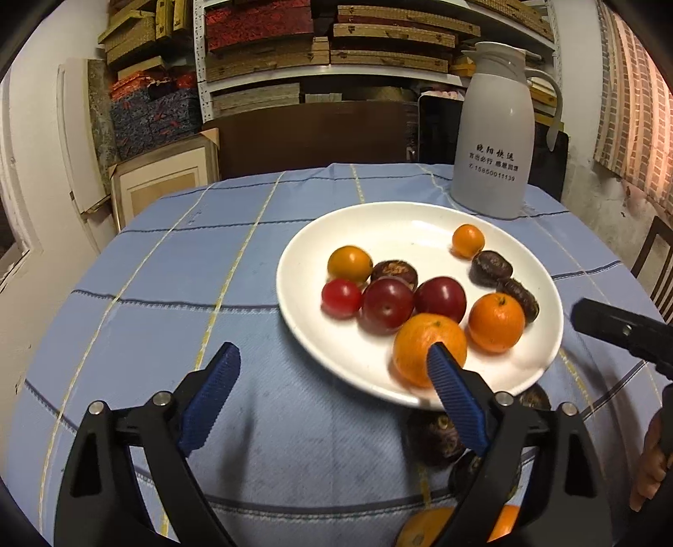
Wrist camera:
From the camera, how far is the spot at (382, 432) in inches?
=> Roughly 5.4 inches.
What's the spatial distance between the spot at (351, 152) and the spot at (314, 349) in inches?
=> I'd say 41.7 inches.
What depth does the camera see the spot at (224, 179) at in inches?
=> It's about 40.1 inches away.
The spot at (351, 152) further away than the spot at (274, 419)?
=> yes
